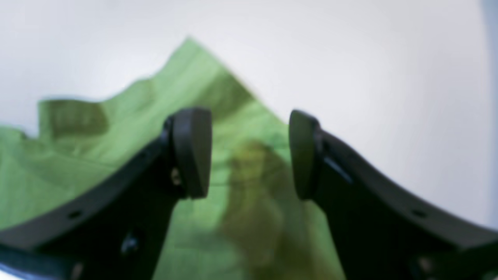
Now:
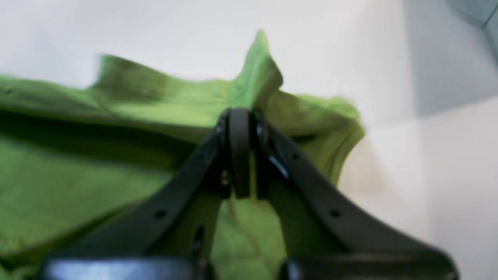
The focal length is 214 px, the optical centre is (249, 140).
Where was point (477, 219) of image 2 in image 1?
out of view
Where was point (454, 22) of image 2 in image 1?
out of view
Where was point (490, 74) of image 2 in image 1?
out of view
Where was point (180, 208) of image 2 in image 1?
on the gripper
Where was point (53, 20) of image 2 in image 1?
out of view
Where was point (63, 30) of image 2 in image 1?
out of view
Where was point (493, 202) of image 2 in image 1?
out of view
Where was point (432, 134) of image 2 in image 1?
out of view
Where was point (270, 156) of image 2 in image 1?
on the gripper
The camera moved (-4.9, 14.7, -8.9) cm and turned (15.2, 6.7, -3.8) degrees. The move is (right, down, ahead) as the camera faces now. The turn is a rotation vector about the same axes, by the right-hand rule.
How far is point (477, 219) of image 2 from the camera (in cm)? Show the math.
Match in image 1: out of view, so can't triangulate
Depth by eye ≈ 15.7 cm
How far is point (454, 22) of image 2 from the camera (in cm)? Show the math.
Match in image 1: out of view, so can't triangulate
Depth by eye ≈ 26.3 cm
